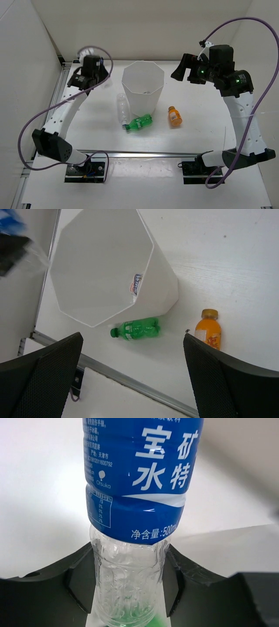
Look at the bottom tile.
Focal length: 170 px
Prompt: Is the blue-labelled plastic bottle at pixel (139, 483) less than 20 centimeters from the gripper's fingertips?
Response: Yes.

